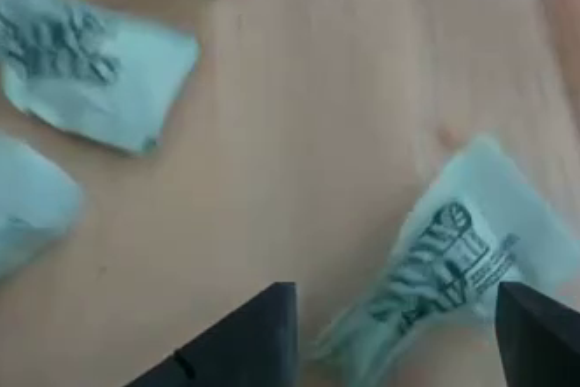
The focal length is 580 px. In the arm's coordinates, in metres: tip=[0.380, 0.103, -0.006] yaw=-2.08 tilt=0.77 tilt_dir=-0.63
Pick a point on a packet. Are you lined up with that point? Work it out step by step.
Packet: pixel (486, 237)
Spot straight below the gripper: (411, 314)
Offset right in the picture: about 0.015 m
Offset up in the picture: about 0.015 m
Picture right, in the arm's axes = (cos(yaw), sin(yaw)) = (cos(-2.08), sin(-2.08)) = (-0.487, -0.873)
Picture up, in the arm's axes = (-sin(yaw), cos(yaw)) = (0.873, -0.487)
Move = offset right * picture right + offset up * picture up = 0.015 * (-0.487, -0.873) + 0.015 * (0.873, -0.487) = (0.006, -0.020) m
Target = tip + move = (0.380, 0.103) + (0.006, -0.020) = (0.386, 0.083) m
Length of the move = sqrt(0.006^2 + (-0.020)^2) = 0.021 m
Lined up (within 0.02 m)? 0.021 >= 0.02, so no
